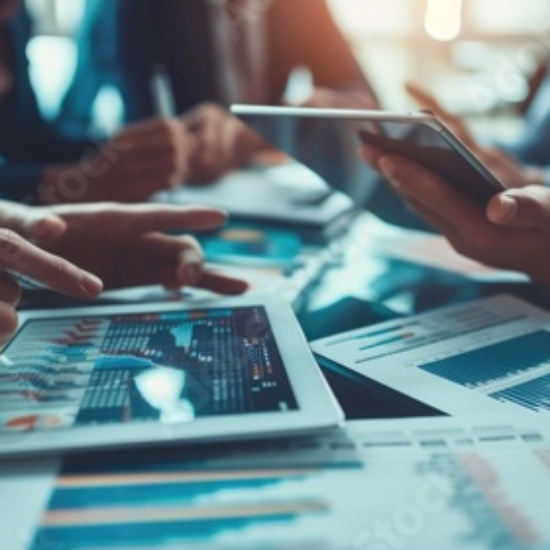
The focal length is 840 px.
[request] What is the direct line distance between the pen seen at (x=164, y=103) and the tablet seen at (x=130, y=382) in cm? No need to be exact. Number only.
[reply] 51
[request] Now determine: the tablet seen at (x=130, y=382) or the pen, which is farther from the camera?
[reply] pen
